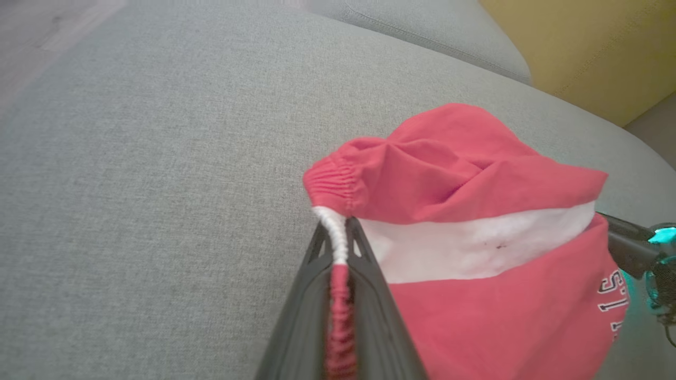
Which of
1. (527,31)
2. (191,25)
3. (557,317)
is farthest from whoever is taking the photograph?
(527,31)

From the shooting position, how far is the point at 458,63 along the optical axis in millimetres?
395

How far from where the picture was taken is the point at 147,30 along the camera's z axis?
9.34 inches

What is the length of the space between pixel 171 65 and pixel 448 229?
25.2 cm

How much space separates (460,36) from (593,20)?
1.061 ft

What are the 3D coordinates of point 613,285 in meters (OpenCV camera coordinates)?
(0.175, 0.054, 0.154)

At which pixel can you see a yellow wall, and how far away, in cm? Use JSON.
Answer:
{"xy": [581, 41], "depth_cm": 58.3}

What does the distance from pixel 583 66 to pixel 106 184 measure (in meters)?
0.91

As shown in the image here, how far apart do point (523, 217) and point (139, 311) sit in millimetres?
214

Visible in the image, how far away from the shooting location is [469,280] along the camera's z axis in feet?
0.46

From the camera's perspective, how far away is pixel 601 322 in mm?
145

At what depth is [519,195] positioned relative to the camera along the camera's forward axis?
0.487ft

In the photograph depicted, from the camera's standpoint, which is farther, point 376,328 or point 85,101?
point 85,101

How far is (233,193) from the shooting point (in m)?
0.16

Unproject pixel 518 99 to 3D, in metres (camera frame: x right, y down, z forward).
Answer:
(0.265, -0.149, 0.371)

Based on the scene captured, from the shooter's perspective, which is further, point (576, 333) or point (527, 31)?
point (527, 31)

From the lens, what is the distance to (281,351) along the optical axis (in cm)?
5.5

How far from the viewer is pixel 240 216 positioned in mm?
158
